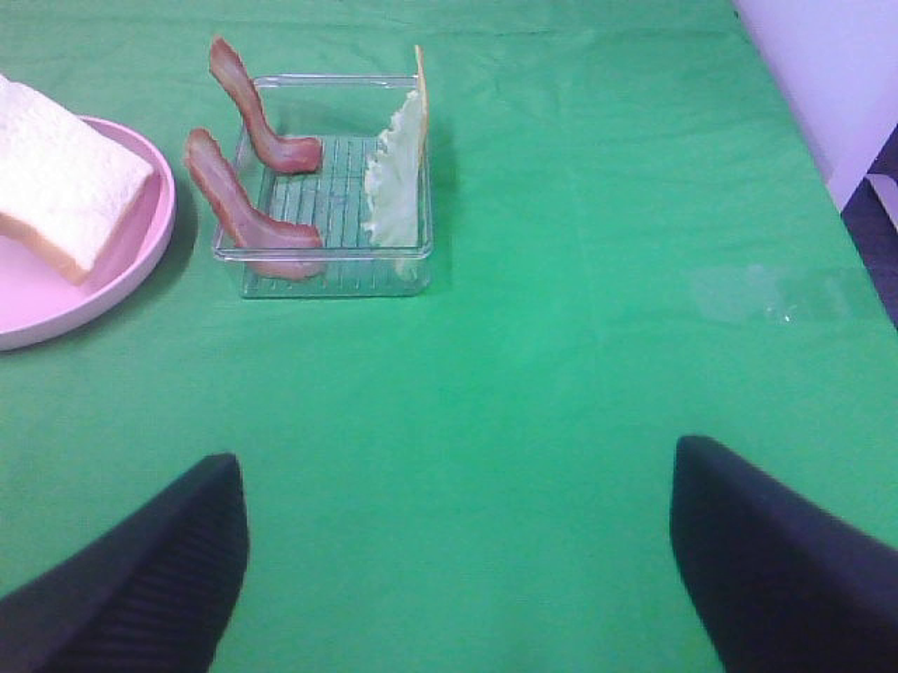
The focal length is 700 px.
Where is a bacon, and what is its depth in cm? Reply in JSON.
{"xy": [285, 154], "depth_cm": 53.2}
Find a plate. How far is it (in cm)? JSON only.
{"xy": [42, 304], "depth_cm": 43.9}
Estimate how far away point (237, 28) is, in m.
0.659
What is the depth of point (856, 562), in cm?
7.8
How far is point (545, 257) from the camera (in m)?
0.490
